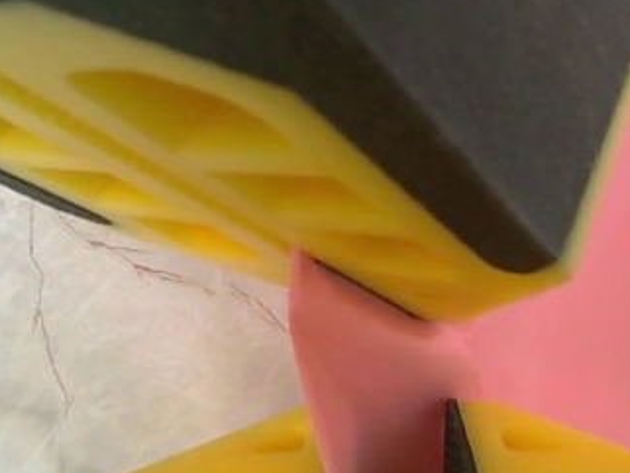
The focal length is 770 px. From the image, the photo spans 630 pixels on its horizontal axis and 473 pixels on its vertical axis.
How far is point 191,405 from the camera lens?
12.6 centimetres

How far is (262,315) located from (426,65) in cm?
10.2

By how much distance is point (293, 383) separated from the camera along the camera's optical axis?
0.423 feet

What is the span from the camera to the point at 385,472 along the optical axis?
0.09 m

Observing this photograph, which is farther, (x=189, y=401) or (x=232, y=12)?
(x=189, y=401)

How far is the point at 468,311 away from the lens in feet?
0.23

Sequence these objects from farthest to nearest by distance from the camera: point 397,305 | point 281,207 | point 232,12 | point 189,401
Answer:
point 189,401 > point 397,305 > point 281,207 > point 232,12

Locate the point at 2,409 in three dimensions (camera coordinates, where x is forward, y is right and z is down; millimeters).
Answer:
(122, -46, 25)

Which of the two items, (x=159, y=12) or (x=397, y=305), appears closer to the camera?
(x=159, y=12)

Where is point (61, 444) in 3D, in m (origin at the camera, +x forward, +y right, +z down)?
(0.121, -0.037, 0.030)

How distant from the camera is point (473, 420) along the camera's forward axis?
0.274 ft

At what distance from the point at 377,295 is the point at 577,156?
3.1 centimetres

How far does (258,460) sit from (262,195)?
36mm

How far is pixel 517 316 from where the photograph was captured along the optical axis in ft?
0.44

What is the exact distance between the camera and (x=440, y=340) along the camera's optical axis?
3.41 inches

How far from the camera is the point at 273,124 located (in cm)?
3.8

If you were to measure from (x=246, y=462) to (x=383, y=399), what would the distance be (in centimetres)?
1.5

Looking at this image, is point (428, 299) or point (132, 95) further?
point (428, 299)

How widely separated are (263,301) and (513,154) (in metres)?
0.10

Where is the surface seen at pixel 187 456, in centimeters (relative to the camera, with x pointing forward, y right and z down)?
(8.0, -1.2, 2.1)

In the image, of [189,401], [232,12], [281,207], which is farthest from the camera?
[189,401]

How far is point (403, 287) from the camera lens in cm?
6.7

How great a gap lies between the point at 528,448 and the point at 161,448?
0.209 feet
